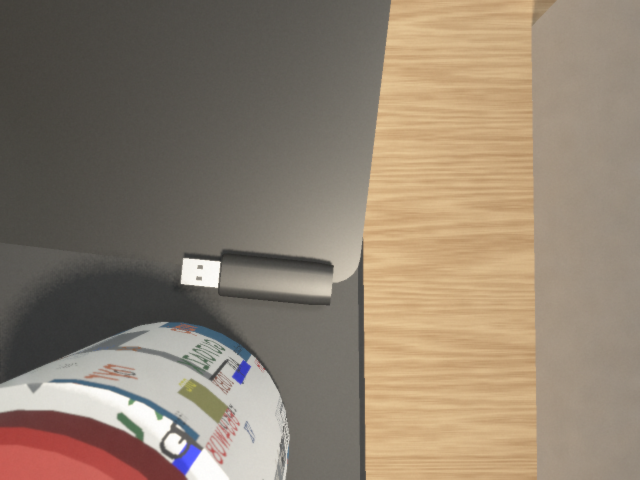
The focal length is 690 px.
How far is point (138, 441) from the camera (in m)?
0.113
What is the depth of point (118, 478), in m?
0.101
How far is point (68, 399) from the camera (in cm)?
11.8
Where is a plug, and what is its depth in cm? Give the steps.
Position in the image: (262, 278)
Edge pixels: (182, 270), (331, 285)
Span in the image = sqrt((331 - 182)^2 + (285 - 270)^2) = 150 px
Real span: about 4.6 cm
Distance from the camera = focal length * real span / span in the image = 690 * 4.6 / 150 = 21.2 cm
